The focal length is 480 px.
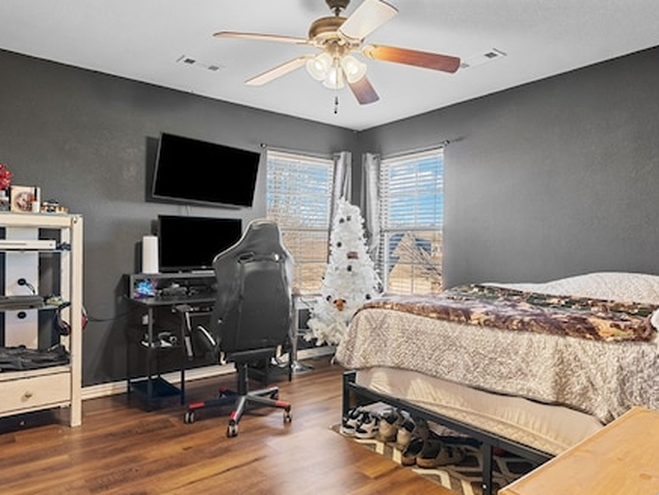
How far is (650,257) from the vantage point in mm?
3124

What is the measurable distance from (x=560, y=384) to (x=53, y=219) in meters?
3.10

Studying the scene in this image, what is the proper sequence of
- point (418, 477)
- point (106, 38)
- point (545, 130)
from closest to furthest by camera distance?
1. point (418, 477)
2. point (106, 38)
3. point (545, 130)

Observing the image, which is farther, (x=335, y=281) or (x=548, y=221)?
(x=335, y=281)

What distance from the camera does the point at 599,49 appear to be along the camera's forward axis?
124 inches

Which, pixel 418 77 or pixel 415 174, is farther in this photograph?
pixel 415 174

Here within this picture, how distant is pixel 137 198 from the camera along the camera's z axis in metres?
4.02

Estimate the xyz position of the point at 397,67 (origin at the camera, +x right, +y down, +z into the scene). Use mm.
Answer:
(512, -1348, 3552)

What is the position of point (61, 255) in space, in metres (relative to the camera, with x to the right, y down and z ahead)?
(-1.94, 0.06, 3.55)

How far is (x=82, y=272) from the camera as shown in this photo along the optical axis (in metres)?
3.43

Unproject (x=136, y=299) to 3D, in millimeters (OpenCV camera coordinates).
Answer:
(-1469, 398, 3724)

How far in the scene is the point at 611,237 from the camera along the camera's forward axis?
131 inches

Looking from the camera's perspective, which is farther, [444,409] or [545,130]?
[545,130]

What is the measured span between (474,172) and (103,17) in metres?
3.08

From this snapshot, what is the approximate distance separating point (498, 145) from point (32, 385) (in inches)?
153

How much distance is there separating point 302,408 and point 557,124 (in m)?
2.92

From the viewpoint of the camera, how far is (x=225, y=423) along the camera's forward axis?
322cm

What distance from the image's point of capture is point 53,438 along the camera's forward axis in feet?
9.85

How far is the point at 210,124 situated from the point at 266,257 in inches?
73.2

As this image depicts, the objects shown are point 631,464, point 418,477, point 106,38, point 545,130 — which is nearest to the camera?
point 631,464

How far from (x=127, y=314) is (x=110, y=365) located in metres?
0.41

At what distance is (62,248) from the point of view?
3247mm

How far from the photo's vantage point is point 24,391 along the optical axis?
3.05 m
